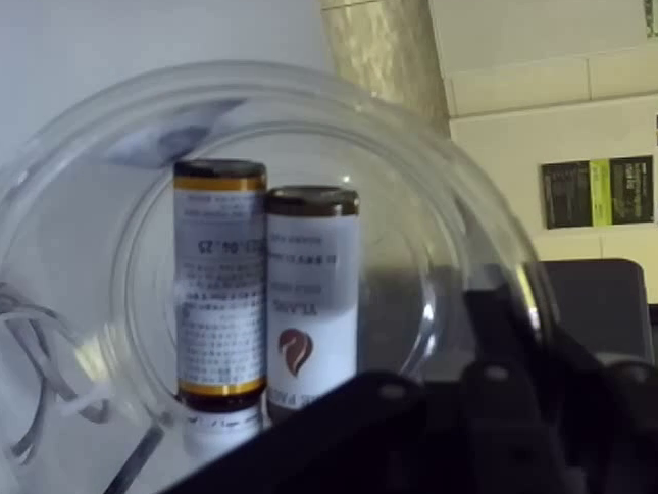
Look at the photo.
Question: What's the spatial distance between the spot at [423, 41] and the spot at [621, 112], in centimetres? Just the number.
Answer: 134

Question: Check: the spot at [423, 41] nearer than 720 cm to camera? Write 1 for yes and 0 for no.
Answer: 1

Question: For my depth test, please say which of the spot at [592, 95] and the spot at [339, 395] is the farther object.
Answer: spot at [592, 95]

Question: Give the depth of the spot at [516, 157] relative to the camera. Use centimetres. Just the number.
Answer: 496

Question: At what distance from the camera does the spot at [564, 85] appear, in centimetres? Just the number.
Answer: 468

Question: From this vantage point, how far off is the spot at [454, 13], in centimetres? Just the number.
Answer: 467

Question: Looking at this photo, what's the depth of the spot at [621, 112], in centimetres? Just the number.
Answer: 466

